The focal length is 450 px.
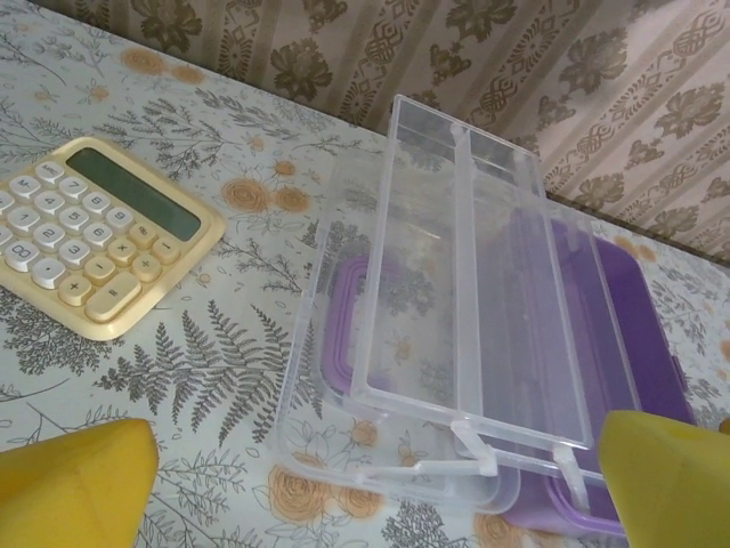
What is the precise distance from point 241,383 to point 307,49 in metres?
0.35

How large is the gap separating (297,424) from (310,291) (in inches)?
4.18

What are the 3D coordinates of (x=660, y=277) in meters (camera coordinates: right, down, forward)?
(0.390, 0.004, 0.588)

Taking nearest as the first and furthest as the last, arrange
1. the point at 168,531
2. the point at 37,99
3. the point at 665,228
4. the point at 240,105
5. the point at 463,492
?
the point at 168,531, the point at 463,492, the point at 37,99, the point at 240,105, the point at 665,228

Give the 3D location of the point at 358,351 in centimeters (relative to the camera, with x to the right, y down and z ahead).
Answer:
(-0.5, 3.5, 20.2)

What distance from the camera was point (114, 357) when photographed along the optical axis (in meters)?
0.28

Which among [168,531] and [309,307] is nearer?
[168,531]

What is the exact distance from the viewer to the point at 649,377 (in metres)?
0.38

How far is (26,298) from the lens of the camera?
0.26 meters

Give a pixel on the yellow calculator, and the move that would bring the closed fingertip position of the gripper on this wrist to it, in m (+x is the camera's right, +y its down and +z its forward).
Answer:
(92, 234), offset (-0.181, -0.060, 0.193)

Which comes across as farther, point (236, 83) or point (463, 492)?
point (236, 83)

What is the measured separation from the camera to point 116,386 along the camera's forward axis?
0.875ft

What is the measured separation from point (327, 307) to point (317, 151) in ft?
0.60

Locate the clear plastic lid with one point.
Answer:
(456, 287)

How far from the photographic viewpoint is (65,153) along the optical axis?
0.32 m

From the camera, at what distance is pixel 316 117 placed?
1.591ft

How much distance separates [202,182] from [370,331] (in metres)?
0.24

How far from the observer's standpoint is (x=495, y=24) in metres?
0.44

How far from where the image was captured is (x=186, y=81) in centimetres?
43.6
